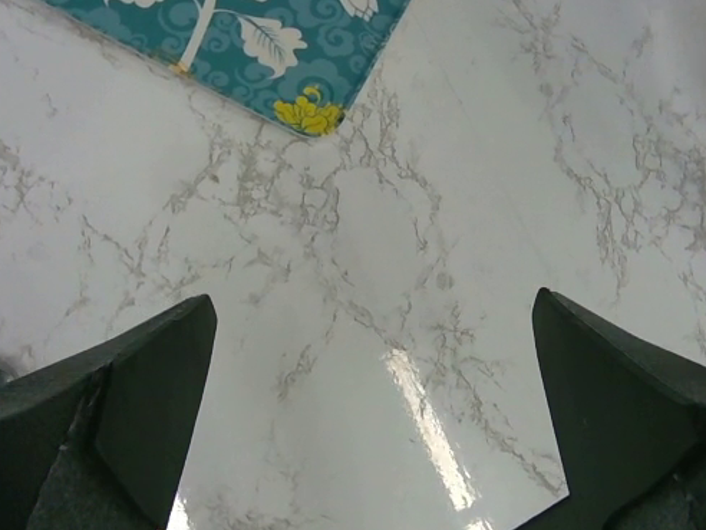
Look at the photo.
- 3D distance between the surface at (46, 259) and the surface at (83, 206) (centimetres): 4.0
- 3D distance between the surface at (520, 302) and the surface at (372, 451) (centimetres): 15.0
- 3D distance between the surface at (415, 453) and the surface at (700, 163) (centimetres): 35.2
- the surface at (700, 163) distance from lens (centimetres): 47.1
